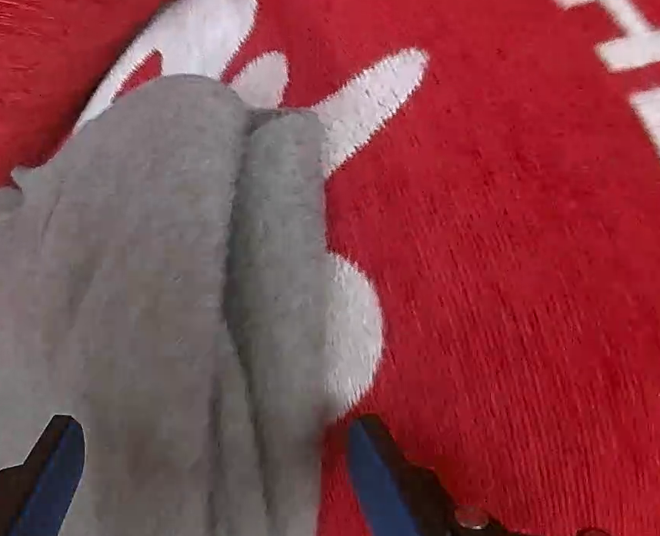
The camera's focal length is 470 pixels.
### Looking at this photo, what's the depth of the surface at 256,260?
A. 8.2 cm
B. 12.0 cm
B

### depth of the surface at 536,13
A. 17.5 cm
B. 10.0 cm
B

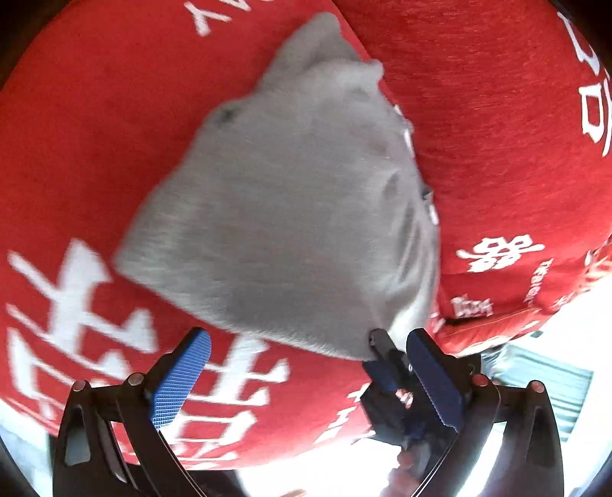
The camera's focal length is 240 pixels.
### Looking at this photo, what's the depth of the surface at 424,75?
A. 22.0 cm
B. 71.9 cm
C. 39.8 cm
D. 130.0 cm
A

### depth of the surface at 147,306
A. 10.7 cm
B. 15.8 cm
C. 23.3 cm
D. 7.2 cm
A

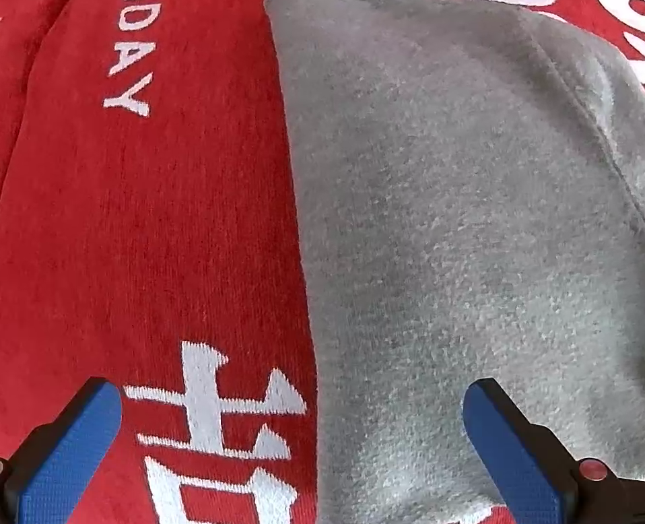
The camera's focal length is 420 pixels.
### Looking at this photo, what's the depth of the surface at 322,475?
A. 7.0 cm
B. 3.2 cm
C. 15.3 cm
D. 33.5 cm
C

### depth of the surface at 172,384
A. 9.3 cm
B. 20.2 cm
B

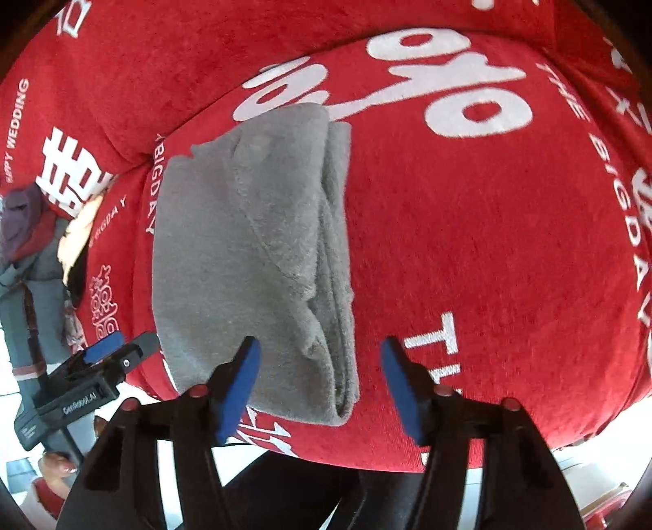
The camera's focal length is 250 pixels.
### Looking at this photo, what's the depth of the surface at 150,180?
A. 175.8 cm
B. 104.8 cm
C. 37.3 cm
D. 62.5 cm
C

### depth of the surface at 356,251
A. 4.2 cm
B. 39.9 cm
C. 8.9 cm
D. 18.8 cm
D

